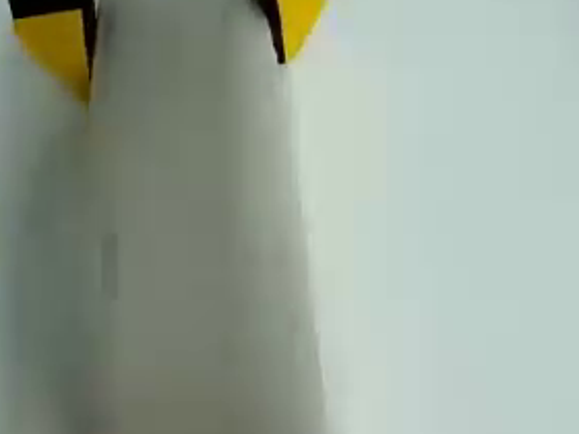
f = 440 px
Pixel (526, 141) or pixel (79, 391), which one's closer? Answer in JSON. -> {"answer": "pixel (79, 391)"}
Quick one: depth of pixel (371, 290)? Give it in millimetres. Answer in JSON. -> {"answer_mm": 139}
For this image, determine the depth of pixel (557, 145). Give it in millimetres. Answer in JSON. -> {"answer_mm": 182}
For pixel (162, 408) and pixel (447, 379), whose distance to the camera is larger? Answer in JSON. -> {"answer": "pixel (447, 379)"}
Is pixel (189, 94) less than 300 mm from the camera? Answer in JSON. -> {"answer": true}
